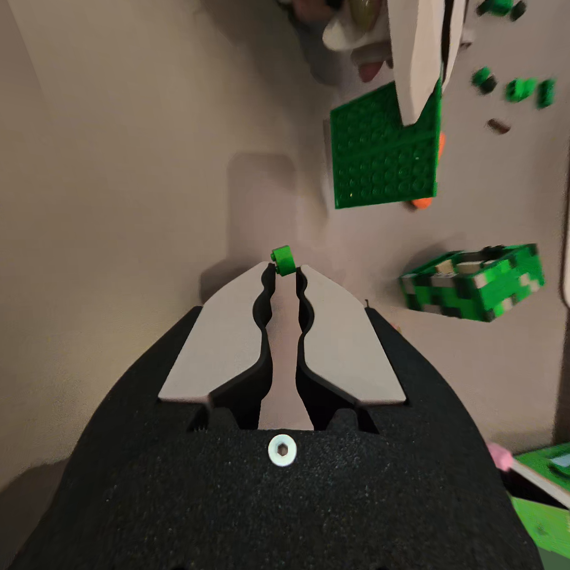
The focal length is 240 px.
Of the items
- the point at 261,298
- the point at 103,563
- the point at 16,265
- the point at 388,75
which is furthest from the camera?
the point at 388,75

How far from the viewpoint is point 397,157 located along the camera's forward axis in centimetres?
14.0

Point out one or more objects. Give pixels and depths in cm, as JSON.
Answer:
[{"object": "small green brick", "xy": [283, 260], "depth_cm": 13.9}]

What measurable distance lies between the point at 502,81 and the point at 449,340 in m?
0.269

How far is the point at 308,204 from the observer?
0.602 feet

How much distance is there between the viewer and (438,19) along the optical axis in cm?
10.7

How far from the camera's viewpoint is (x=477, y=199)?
24.0cm

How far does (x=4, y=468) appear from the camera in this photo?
13.2 cm

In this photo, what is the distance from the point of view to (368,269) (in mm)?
203

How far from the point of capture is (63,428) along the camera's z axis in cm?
14.0

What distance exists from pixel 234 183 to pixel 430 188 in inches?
4.78

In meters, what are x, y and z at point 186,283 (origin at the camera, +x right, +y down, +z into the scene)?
(-0.065, -0.001, 0.159)

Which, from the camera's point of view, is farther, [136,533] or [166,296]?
[166,296]

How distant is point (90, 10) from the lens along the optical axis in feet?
0.449

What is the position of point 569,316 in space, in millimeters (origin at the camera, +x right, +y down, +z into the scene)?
(352, 40, 296)

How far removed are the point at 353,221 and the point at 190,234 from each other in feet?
0.413

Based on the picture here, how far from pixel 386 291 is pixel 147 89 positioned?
8.81 inches

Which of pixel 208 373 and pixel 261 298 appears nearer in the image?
pixel 208 373
